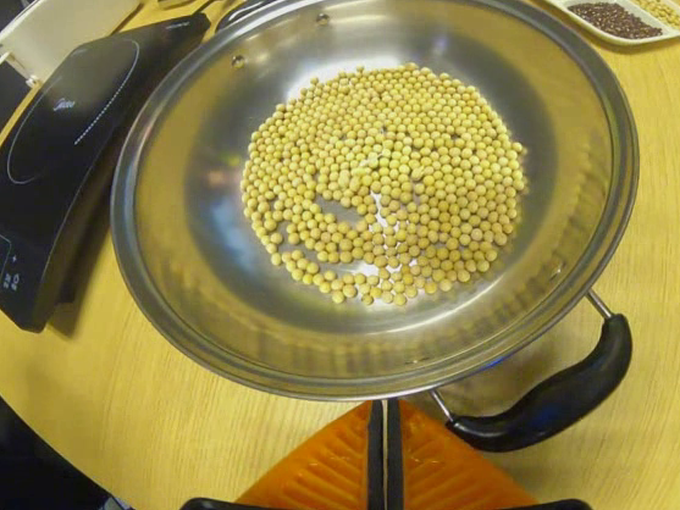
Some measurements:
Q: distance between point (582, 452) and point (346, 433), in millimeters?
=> 132 mm
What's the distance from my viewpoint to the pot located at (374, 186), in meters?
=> 0.209 m
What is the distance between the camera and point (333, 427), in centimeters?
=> 12.1 cm
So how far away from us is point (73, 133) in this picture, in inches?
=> 11.0 in
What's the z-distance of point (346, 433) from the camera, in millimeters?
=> 117 mm
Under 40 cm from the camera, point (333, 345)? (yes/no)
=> yes
